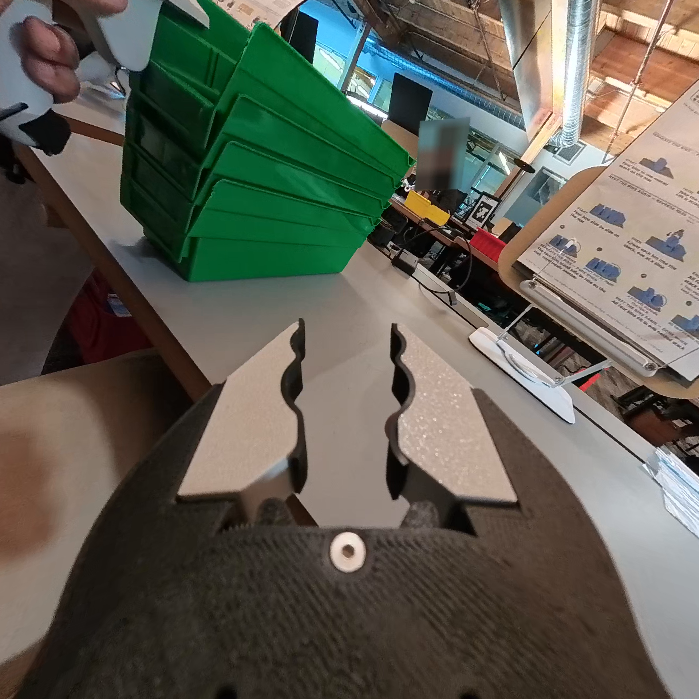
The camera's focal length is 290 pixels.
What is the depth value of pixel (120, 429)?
Its depth is about 238mm.
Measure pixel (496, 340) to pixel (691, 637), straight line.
About 473mm.
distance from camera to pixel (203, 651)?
It's roughly 40mm from the lens.
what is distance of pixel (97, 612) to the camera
I'd say 46mm.
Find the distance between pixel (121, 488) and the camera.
63mm.
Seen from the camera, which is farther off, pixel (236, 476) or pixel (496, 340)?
Pixel (496, 340) is further away.
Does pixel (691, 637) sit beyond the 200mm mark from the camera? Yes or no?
Yes.
